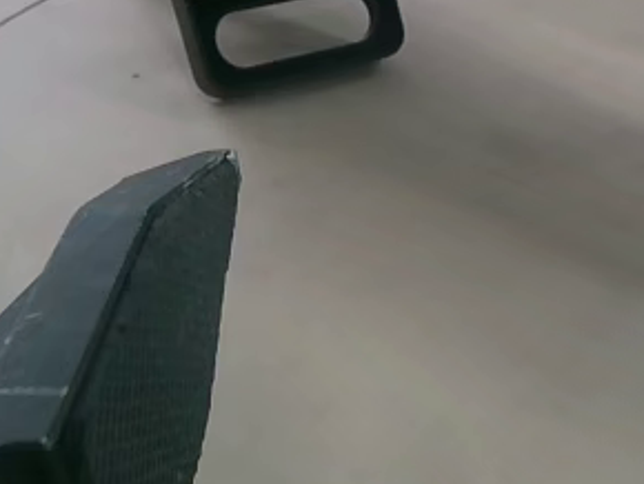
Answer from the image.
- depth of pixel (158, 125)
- ~0.274 metres.
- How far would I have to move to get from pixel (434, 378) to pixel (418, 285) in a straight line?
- ~0.029 metres.
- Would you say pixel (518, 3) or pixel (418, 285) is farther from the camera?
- Pixel (518, 3).
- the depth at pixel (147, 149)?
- ~0.266 metres.
